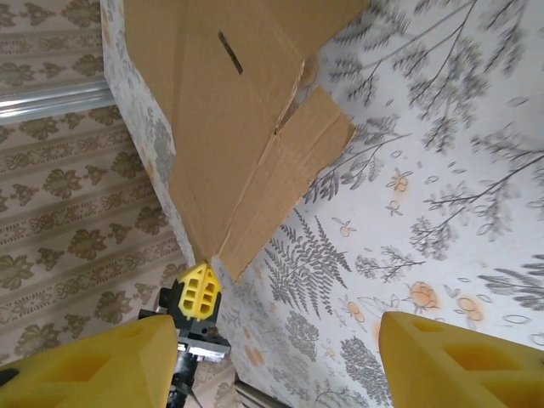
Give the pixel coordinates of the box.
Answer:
(239, 119)

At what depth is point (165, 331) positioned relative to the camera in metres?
0.085

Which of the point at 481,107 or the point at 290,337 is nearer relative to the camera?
the point at 481,107

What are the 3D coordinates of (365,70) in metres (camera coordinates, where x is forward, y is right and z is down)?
(0.176, 0.049, -0.071)

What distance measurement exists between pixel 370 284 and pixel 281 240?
0.346ft

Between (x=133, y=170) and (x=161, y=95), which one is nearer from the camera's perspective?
(x=161, y=95)

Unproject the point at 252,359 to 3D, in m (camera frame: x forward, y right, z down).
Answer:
(0.536, -0.036, 0.252)

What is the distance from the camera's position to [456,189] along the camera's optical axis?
158 millimetres

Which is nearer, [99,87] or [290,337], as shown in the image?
[290,337]

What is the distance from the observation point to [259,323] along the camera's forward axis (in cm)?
44.6

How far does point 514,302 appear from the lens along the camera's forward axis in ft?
0.502

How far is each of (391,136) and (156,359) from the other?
0.153 metres

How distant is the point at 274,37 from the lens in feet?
0.667

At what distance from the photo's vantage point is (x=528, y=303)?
5.83 inches

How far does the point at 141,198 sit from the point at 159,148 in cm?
24.2

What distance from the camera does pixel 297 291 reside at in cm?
32.8

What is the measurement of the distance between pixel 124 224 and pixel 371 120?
2.200 feet

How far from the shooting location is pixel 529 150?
0.420ft
